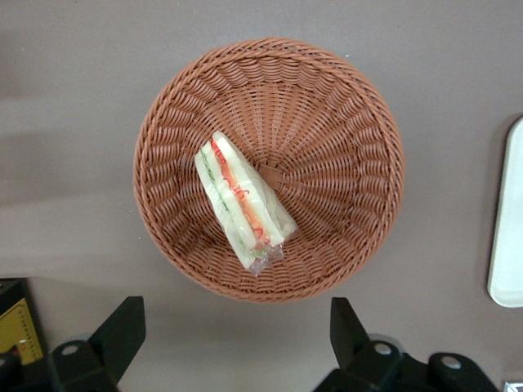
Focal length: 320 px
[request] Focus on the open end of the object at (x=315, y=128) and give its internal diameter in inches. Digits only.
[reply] 10.7
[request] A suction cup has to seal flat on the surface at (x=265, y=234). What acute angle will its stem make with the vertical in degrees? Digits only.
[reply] 34
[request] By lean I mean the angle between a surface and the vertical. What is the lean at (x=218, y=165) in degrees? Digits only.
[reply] 45
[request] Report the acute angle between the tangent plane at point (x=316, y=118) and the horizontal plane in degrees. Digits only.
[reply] 9
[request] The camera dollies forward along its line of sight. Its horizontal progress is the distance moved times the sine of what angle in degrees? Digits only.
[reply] 16
